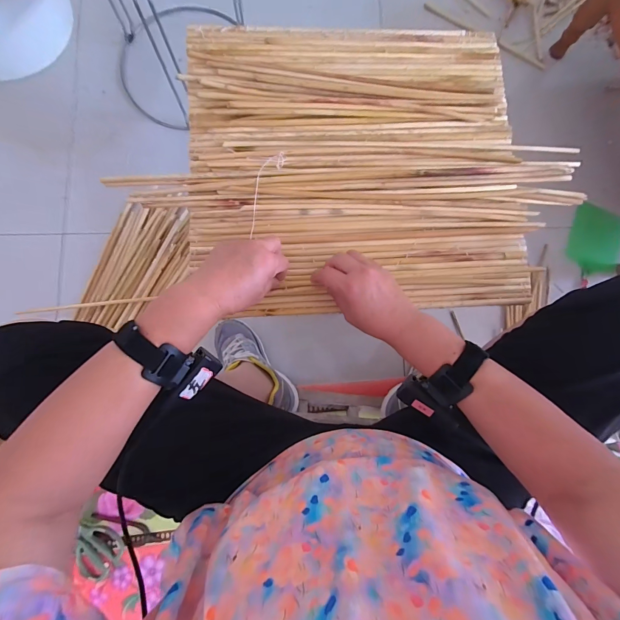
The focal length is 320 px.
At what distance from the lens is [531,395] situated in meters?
0.320

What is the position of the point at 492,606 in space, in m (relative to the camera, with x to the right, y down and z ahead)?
(0.103, 0.167, 0.183)

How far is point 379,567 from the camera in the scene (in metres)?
0.218

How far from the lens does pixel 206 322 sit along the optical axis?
32.6 cm

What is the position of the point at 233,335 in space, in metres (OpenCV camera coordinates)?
(-0.168, 0.055, 0.706)

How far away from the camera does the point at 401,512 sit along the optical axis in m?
0.254

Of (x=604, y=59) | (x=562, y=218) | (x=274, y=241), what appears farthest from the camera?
(x=604, y=59)

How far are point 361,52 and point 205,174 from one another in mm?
308

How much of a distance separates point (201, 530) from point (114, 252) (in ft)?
2.225

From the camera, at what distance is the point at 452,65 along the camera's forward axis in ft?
1.629

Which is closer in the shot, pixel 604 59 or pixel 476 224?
pixel 476 224

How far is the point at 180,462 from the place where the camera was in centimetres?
43.8

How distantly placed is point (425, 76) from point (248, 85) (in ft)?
0.885

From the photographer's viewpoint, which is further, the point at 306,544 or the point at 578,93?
the point at 578,93

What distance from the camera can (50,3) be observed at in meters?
0.842

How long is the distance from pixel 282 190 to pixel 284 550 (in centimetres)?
40.3

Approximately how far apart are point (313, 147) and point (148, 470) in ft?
1.611

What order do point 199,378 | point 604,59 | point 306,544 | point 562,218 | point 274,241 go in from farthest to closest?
point 604,59, point 562,218, point 274,241, point 199,378, point 306,544

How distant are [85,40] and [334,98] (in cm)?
84.3

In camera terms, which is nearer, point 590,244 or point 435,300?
point 435,300

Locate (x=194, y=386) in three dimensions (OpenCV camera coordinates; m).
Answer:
(-0.123, 0.081, 0.344)

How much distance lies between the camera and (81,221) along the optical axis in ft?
2.786

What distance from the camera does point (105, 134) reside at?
0.810m
